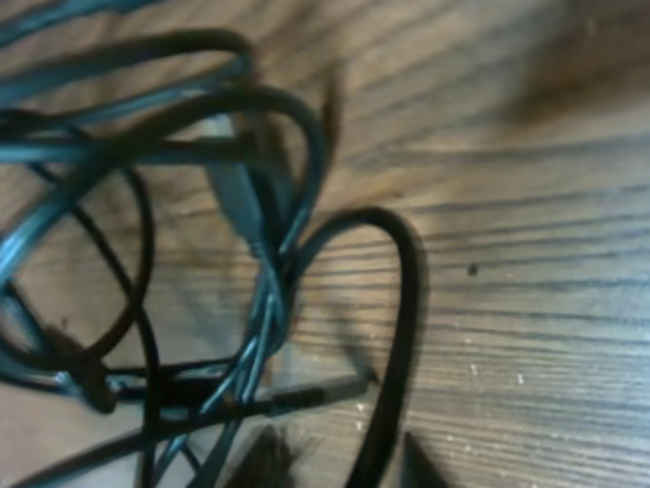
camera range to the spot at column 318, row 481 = 23.8 centimeters
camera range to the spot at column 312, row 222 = 15.9 centimeters
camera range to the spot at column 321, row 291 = 17.3 centimeters
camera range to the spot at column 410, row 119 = 12.4 centimeters
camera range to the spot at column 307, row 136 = 14.1 centimeters
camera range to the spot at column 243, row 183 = 14.4 centimeters
